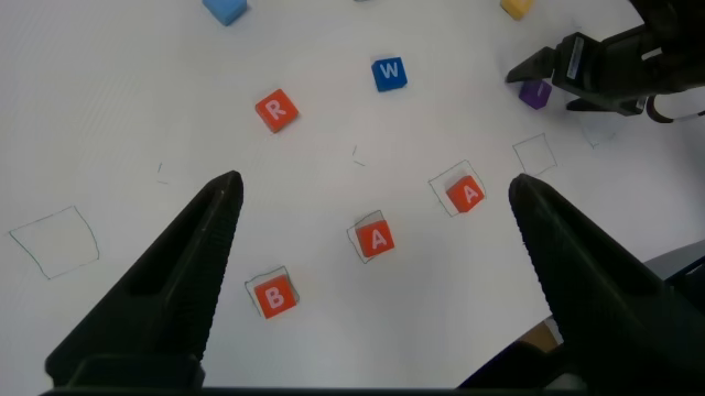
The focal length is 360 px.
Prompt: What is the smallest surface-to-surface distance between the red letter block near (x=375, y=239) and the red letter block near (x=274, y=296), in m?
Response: 0.08 m

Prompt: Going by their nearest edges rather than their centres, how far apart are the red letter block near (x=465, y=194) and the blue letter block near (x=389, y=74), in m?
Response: 0.12 m

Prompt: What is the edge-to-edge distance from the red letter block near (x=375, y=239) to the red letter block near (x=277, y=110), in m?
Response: 0.12 m

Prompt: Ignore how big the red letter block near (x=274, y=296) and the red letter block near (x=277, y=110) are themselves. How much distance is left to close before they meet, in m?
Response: 0.13 m

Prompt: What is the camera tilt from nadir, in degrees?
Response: 17 degrees

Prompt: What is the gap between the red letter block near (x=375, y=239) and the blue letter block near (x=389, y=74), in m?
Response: 0.14 m

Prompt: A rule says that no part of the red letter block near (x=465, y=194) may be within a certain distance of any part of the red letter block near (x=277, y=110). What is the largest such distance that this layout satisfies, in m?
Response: 0.18 m

